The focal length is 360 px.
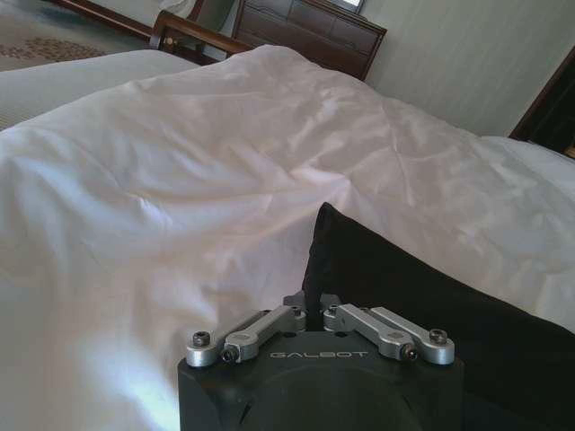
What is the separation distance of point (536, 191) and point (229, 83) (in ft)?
2.649

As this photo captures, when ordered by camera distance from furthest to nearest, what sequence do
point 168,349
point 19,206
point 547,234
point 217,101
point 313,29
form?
point 313,29 > point 547,234 > point 217,101 > point 19,206 > point 168,349

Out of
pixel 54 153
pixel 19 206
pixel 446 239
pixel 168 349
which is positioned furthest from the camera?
pixel 446 239

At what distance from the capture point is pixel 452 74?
3.230m

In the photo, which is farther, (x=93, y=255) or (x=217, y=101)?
(x=217, y=101)

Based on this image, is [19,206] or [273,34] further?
[273,34]

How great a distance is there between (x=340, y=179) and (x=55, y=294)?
35.2 cm

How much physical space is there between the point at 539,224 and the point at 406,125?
500mm

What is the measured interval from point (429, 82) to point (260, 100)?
10.179 ft

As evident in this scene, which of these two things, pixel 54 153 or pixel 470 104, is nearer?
pixel 54 153

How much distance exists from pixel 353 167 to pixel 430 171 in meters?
0.237

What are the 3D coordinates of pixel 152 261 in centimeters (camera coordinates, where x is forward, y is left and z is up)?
(28.0, 10.9, -3.3)

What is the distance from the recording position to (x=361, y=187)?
54.1cm

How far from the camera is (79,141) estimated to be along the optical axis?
0.308 metres

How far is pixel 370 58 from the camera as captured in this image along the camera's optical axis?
111.24 inches

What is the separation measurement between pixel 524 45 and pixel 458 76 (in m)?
0.552

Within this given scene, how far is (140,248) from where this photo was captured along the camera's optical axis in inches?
11.38

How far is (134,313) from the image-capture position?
234mm

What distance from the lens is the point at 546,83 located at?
3.158m

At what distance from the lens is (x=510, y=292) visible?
446 mm

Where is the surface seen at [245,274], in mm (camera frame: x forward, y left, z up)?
(299, 37, -45)

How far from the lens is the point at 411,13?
303.8 cm

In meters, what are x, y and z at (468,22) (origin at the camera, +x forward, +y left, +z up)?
(3.021, -1.535, 1.699)
